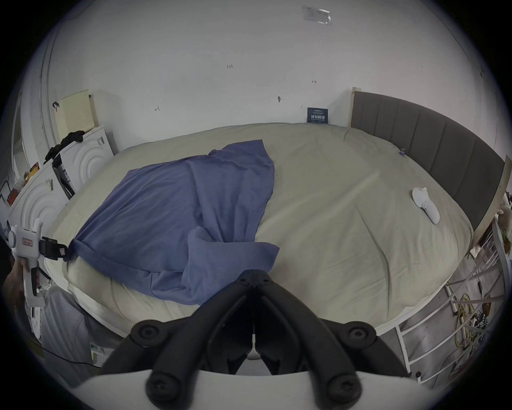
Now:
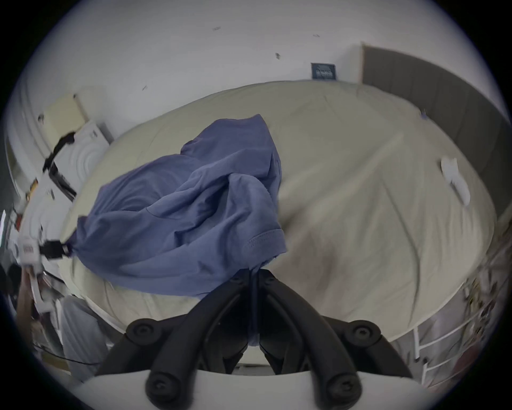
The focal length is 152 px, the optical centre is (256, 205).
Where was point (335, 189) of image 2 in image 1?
[320, 214]
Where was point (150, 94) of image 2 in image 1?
[161, 116]
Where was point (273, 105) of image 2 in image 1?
[273, 146]
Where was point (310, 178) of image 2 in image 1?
[301, 206]
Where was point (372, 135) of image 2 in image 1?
[353, 174]
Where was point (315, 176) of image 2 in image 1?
[305, 204]
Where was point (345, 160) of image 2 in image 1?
[328, 193]
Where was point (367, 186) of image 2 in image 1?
[345, 211]
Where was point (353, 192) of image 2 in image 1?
[333, 216]
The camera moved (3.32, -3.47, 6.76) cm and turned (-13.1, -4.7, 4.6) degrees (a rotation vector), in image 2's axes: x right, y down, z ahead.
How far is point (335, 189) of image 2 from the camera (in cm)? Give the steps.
In image 1: (320, 214)
Lens distortion: too large to triangulate
Depth by eye: about 20.0 cm
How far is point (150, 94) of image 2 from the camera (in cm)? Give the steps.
In image 1: (161, 116)
Lens distortion: too large to triangulate
Depth by eye: about 76.1 cm
